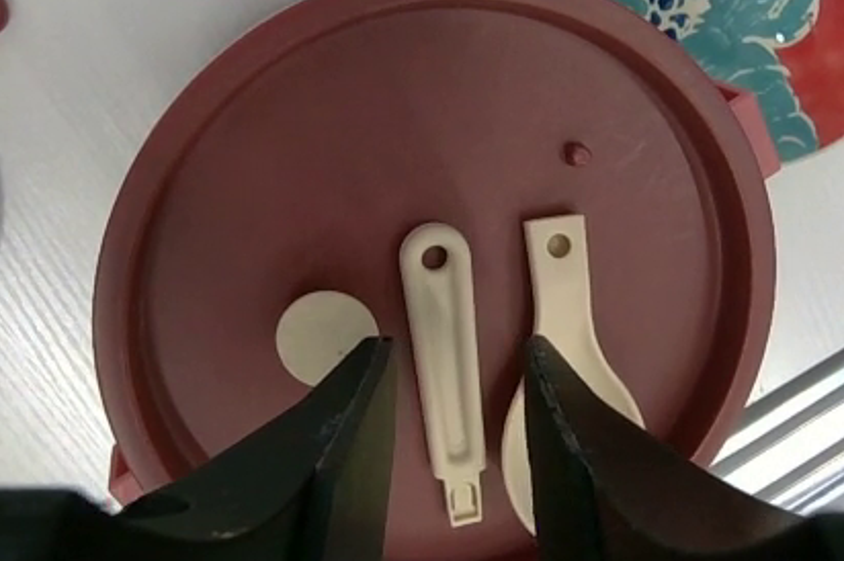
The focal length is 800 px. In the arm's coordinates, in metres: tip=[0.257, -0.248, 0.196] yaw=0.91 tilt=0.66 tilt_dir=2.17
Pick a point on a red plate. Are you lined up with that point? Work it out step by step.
Red plate: pixel (412, 97)
Going straight down, the gripper lands at: (431, 320)
Error right in the picture ≈ -0.003 m
Error up in the picture ≈ 0.047 m
Picture right, in the arm's axes = (cos(yaw), sin(yaw)) = (cos(0.91), sin(0.91)) = (0.614, 0.790)
Picture up, in the arm's axes = (-sin(yaw), cos(yaw)) = (-0.790, 0.614)
Move = error right × picture right + error up × picture up = -0.003 × (0.614, 0.790) + 0.047 × (-0.790, 0.614) = (-0.039, 0.026) m
Goal = tip + move = (0.257, -0.248) + (-0.039, 0.026) = (0.218, -0.222) m
Distance to move = √((-0.039)² + 0.026²) = 0.047 m
Lined up (within 0.02 m)? 0.047 ≥ 0.02, so no
